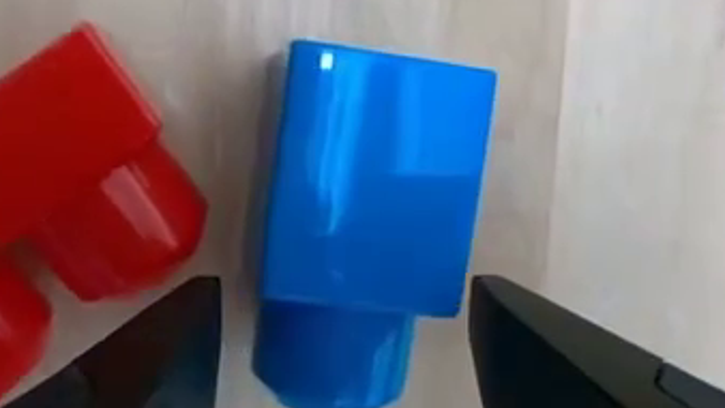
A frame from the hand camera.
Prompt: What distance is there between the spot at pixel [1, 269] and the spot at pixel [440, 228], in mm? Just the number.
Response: 67

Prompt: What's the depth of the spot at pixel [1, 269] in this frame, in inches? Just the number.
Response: 3.9

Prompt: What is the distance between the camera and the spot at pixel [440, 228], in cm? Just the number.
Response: 10.4

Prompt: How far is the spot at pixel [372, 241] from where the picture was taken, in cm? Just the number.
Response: 10.1

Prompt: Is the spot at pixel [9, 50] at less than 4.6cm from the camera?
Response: No.

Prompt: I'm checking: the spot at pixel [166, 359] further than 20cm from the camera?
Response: No.

